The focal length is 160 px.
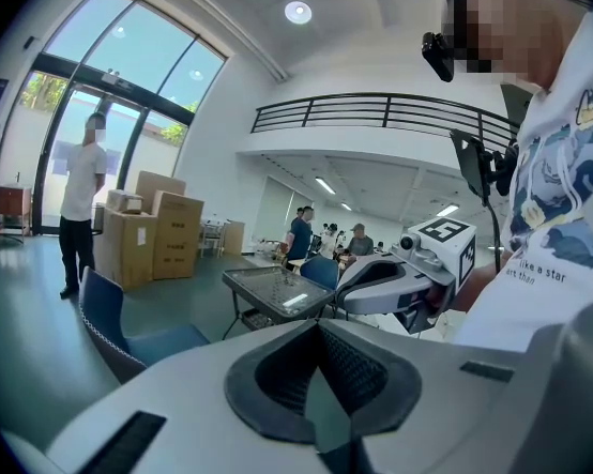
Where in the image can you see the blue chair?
[120,333]

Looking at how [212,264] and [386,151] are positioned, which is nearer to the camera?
[386,151]

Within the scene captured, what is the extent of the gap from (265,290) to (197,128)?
3775 mm

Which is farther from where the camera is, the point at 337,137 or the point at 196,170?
the point at 196,170

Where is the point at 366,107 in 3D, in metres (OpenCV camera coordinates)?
(1.194, -2.351, 2.308)

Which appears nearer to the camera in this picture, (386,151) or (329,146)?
(386,151)

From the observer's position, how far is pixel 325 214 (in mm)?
6498

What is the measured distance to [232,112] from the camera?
3.30 metres

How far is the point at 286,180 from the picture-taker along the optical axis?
5609 mm

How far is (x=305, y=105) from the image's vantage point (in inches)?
117.60

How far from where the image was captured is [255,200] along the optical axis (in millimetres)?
4786

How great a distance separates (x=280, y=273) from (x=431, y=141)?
8.847ft

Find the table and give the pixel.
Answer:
(274,291)

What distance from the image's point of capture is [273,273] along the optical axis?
137.3cm

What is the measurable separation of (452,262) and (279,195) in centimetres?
578.1

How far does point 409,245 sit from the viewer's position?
0.19m

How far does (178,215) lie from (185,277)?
892 mm

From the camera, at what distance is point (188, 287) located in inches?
75.32

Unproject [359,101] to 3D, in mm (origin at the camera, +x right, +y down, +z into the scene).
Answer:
(1090, -2543, 2368)
